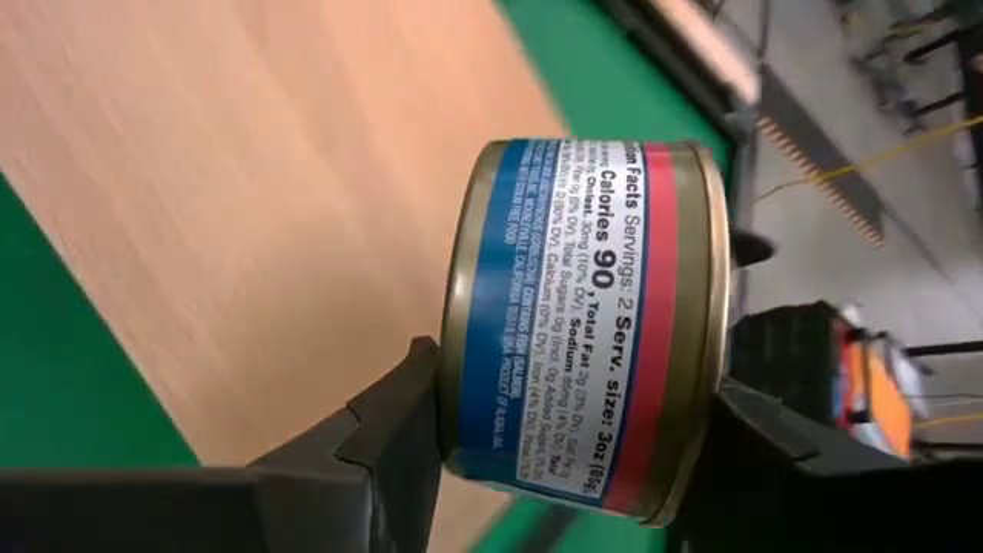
Based on the photo, the length of the tin at (x=576, y=307) is estimated at seven centimetres.
The tin at (x=576, y=307) has a width of five centimetres.
